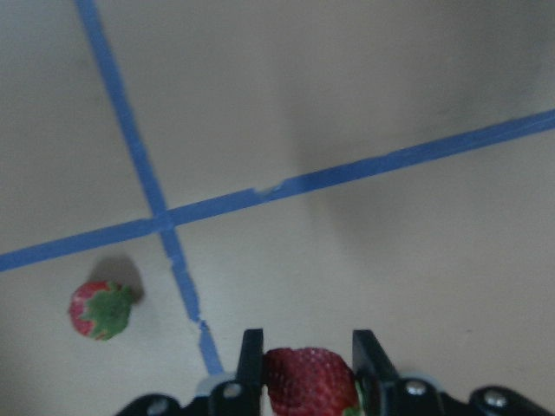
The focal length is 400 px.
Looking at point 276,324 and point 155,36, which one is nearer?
point 155,36

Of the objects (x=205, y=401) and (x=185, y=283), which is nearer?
(x=205, y=401)

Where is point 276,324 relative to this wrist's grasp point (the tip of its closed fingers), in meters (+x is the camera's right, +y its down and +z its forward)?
(-0.014, 0.009, 0.075)

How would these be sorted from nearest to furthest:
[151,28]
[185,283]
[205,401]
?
[205,401]
[151,28]
[185,283]

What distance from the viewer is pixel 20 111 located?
211 mm

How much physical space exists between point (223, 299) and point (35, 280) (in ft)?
0.357

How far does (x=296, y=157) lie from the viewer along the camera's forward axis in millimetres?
213

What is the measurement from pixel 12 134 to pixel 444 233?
239 millimetres

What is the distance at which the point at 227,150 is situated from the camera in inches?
8.39

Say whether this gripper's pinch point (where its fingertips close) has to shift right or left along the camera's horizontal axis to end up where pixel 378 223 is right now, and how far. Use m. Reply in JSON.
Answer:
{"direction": "right", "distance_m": 0.043}

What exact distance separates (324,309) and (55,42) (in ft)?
0.662

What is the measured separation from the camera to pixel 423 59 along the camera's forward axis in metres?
0.202

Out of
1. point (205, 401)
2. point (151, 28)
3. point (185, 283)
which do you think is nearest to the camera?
point (205, 401)

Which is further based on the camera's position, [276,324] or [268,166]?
[276,324]

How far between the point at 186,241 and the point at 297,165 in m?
0.074

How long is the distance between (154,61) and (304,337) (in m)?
0.173

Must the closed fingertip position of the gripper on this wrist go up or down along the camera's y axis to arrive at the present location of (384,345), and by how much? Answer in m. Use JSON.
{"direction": "down", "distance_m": 0.022}

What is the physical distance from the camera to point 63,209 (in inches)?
8.74

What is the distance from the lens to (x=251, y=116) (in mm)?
209

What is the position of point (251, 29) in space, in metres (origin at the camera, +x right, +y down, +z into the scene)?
(-0.014, -0.089, 0.200)

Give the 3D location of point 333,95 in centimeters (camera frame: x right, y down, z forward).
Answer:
(2.8, -5.8, 20.6)

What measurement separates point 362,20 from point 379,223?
0.104m

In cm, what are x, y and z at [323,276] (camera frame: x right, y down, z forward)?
(2.5, 3.8, 22.8)

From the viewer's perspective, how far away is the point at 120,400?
0.816 feet

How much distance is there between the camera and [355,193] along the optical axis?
8.56 inches

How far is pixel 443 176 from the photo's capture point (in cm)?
21.5

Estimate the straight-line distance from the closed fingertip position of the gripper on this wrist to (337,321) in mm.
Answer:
77
